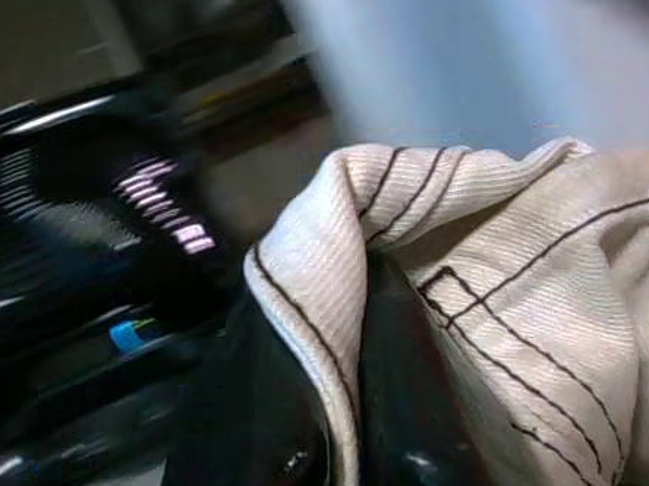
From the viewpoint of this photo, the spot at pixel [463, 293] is 10 cm away.
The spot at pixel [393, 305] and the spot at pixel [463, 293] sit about 3 cm from each other.
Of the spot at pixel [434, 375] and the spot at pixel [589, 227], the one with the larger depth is the spot at pixel [589, 227].
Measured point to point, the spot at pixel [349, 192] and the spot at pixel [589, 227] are 4 cm apart.
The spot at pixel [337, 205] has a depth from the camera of 8 cm.
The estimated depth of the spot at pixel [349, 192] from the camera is 8 cm.
